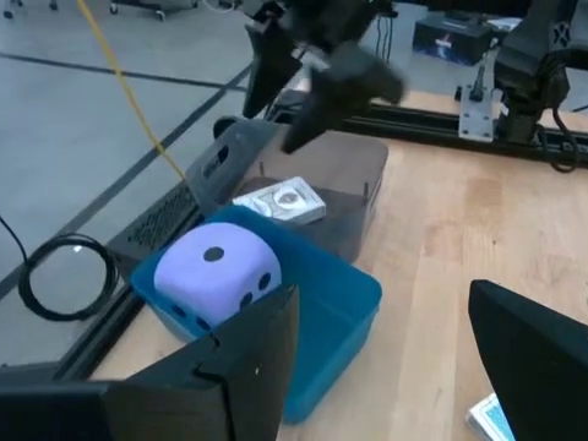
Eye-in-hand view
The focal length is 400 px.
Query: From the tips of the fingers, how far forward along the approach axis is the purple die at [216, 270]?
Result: Approximately 0.184 m
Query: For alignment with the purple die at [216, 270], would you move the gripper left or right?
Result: Left
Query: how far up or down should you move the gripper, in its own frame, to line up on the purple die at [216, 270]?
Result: 0.085 m down
